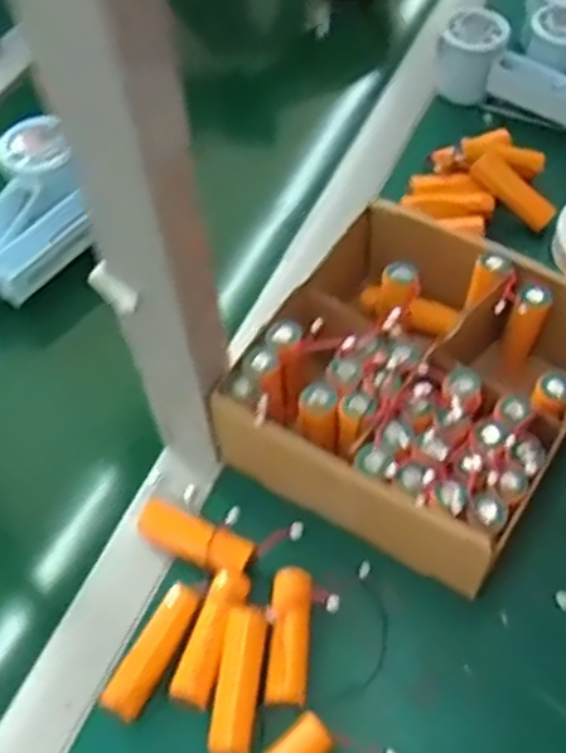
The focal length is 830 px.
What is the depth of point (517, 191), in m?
0.62
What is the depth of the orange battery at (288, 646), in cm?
45.9
